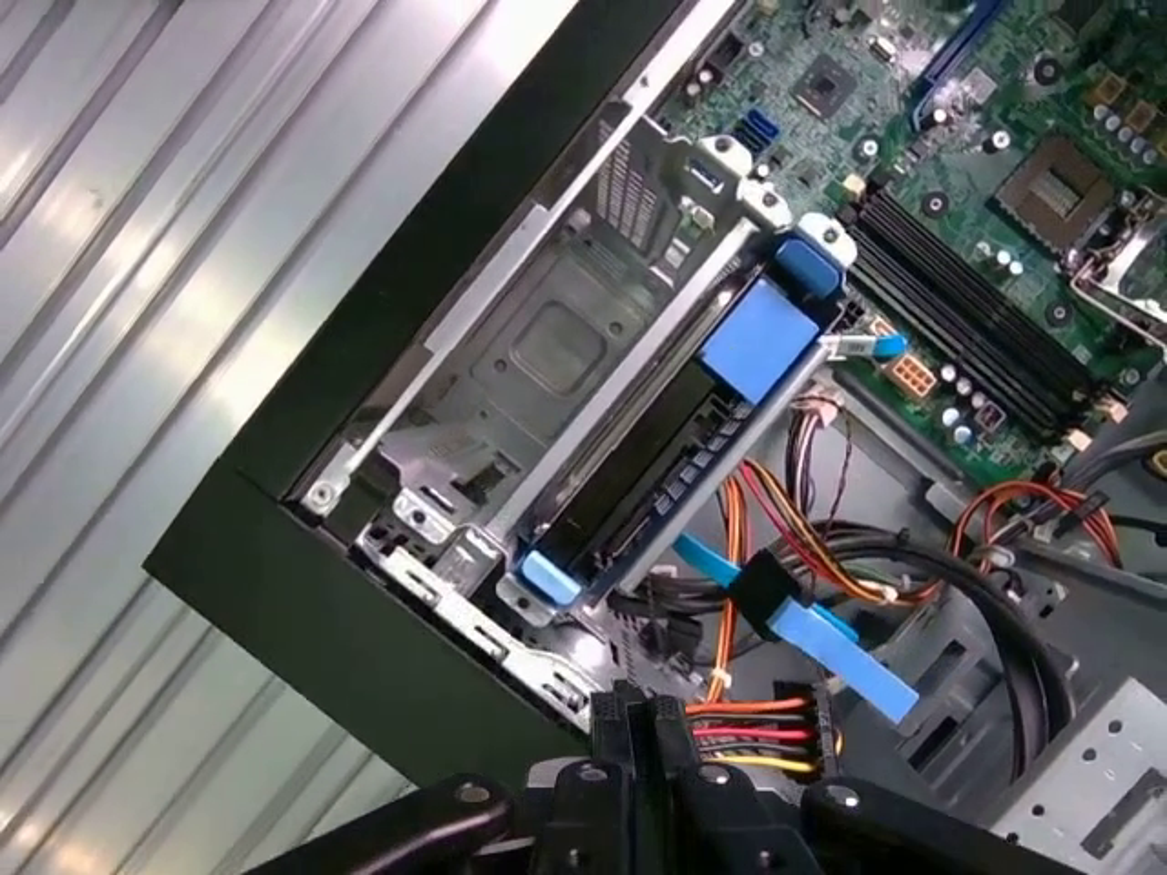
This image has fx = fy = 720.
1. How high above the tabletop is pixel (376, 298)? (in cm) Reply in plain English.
It's 17.2 cm up.
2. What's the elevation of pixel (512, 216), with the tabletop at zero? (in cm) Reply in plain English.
It's 17.0 cm up.
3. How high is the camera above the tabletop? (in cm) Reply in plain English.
The camera is at 34.3 cm.
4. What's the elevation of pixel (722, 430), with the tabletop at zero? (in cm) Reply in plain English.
Its height is 14.7 cm.
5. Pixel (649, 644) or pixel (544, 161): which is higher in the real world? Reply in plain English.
Pixel (544, 161) is higher.
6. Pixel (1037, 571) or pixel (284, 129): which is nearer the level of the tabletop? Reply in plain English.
It's pixel (284, 129).
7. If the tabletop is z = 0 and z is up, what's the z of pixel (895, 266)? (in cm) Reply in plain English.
It's 1.9 cm up.
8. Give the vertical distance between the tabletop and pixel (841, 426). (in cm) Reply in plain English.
It's 0.0 cm up.
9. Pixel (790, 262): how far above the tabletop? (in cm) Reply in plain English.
Its height is 15.7 cm.
